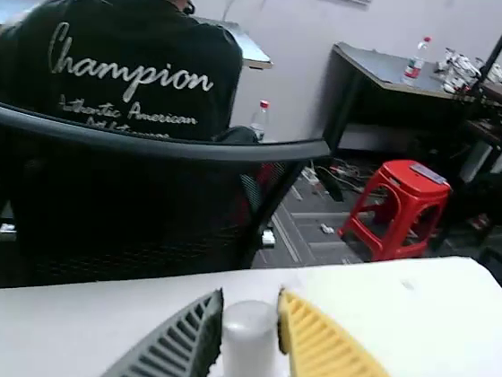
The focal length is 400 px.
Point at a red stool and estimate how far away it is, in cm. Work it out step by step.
Location: (398, 204)
Endpoints: (372, 256), (424, 166)
Apparent span = sqrt((424 - 372)^2 + (256 - 166)^2) = 104 px
Actual span: about 48.4 cm
Distance from the camera = focal length * actual span / apparent span = 400 * 48.4 / 104 = 186.2 cm
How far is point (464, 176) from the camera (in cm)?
247.8
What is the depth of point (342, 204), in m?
2.26
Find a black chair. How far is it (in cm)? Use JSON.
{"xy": [139, 196], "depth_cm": 67.0}
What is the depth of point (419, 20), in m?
2.23
